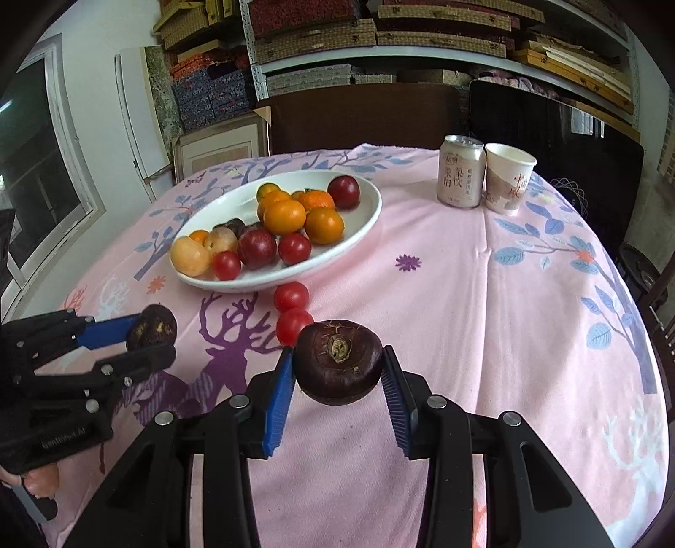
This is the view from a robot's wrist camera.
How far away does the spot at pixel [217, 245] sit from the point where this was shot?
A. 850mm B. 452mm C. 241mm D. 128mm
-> C. 241mm
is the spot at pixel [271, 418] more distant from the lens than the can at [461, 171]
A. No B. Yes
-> A. No
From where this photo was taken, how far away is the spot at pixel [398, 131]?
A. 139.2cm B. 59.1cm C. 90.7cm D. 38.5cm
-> C. 90.7cm
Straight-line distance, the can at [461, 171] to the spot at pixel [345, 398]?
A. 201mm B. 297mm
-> B. 297mm
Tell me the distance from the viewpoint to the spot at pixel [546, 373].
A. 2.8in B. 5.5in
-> B. 5.5in
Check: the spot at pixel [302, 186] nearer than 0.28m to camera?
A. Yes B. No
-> B. No
